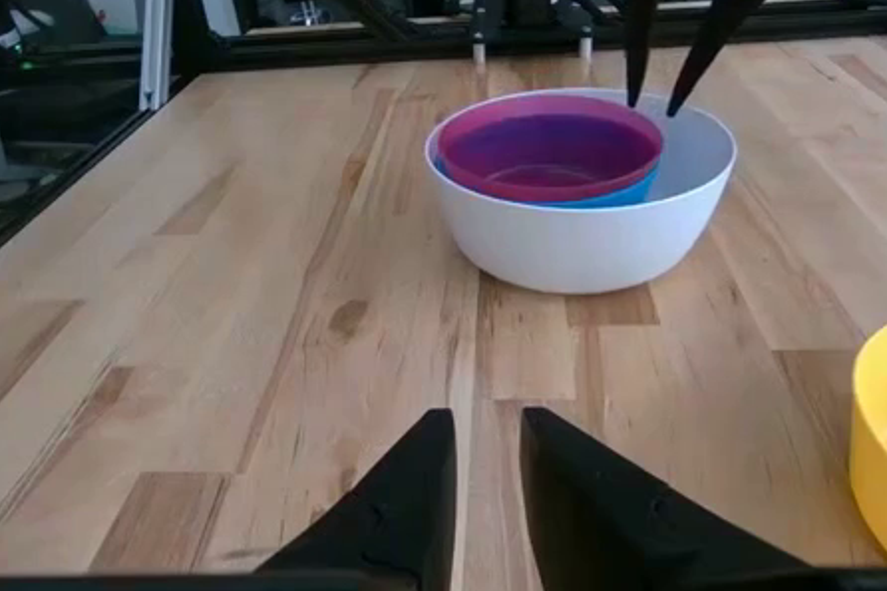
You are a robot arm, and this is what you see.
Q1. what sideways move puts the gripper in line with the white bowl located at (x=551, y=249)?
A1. 1.9 inches right, roughly.

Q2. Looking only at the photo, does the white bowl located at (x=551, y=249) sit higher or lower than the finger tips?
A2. In the photo, the white bowl located at (x=551, y=249) appears higher than the finger tips.

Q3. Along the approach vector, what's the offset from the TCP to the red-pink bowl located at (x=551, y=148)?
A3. The red-pink bowl located at (x=551, y=148): 12.4 inches.

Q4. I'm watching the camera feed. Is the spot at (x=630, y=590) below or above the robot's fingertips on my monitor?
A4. The spot at (x=630, y=590) appears below the robot's fingertips in the photo.

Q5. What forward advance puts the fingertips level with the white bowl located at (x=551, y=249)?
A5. Something like 8.0 inches.

